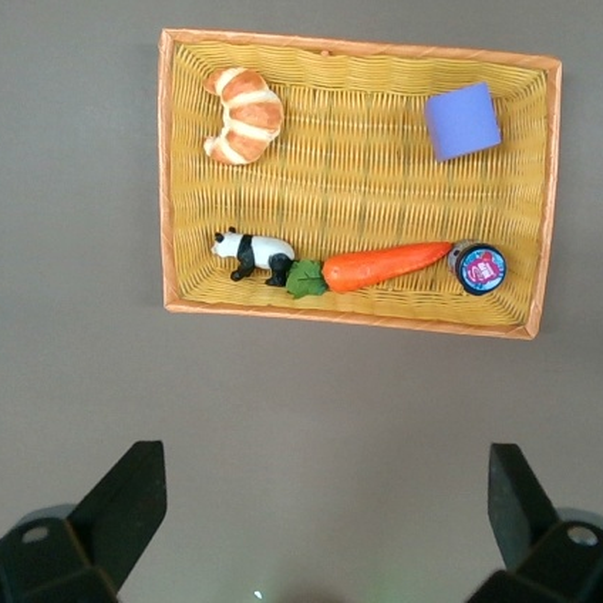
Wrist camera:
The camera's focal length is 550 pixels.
[request] How broad is the yellow basket located at (349, 179)?
[reply] 27.7 centimetres.
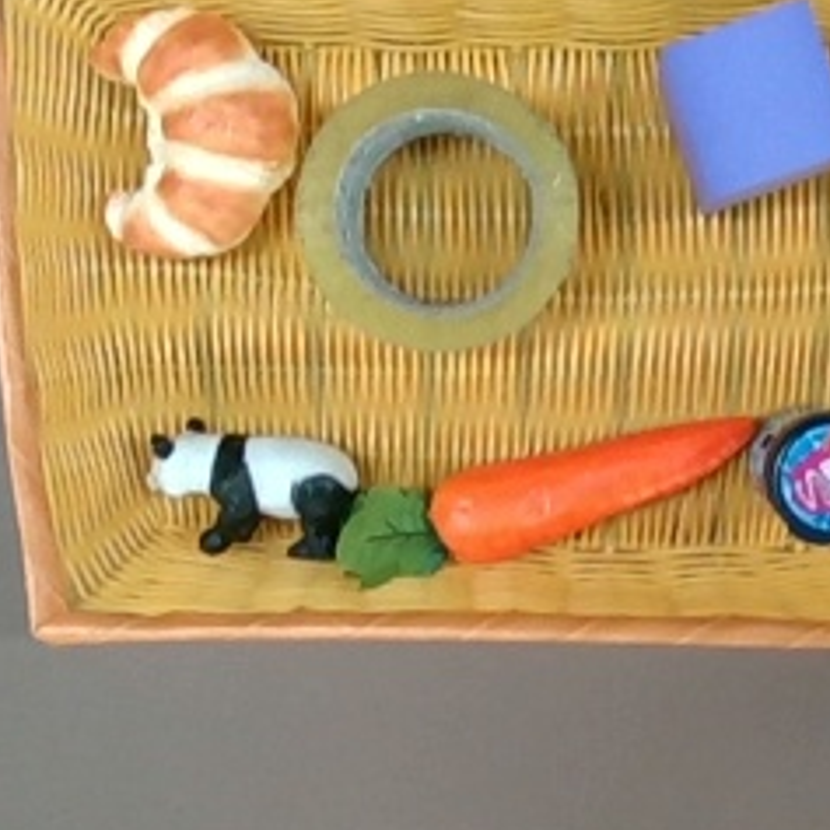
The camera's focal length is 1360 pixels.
[request] How broad is the tape located at (432, 103)?
[reply] 11.3 centimetres.
